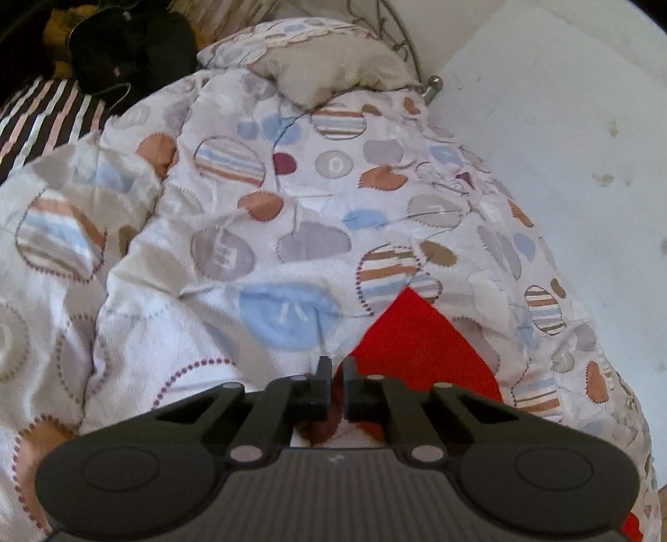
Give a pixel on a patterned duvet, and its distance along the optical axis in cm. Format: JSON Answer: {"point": [292, 209], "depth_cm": 29.9}
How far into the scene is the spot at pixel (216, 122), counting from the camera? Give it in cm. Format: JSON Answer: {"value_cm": 31.1}
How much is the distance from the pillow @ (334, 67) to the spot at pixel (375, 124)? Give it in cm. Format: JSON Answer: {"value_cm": 12.1}
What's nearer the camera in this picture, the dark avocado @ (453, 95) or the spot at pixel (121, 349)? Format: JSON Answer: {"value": null}
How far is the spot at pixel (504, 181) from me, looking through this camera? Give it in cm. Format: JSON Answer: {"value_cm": 112.9}
